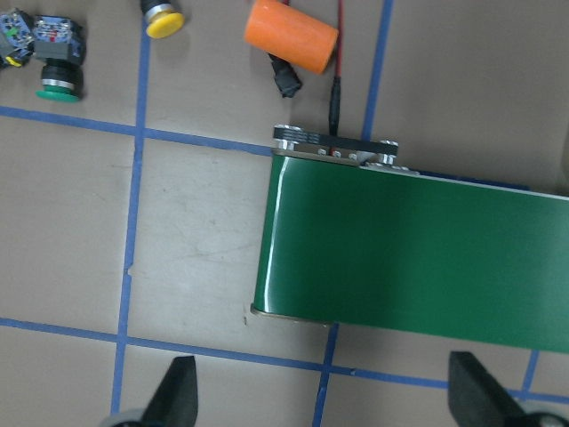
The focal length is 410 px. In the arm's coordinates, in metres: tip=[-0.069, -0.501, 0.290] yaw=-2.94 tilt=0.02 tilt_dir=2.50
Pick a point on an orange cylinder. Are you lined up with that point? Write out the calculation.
Orange cylinder: pixel (279, 30)
Spot straight below the gripper: (298, 245)
Error right in the picture ≈ -0.013 m
Error up in the picture ≈ 0.199 m
Picture right, in the arm's axes = (cos(yaw), sin(yaw)) = (cos(-2.94), sin(-2.94)) = (-0.980, -0.200)
Picture up, in the arm's axes = (-sin(yaw), cos(yaw)) = (0.200, -0.980)
Move = error right × picture right + error up × picture up = -0.013 × (-0.980, -0.200) + 0.199 × (0.200, -0.980) = (0.053, -0.192) m
Goal = tip + move = (-0.069, -0.501) + (0.053, -0.192) = (-0.016, -0.693) m
Distance to move = √(0.053² + (-0.192)²) = 0.199 m
Lined up (within 0.02 m)? 0.199 ≥ 0.02, so no
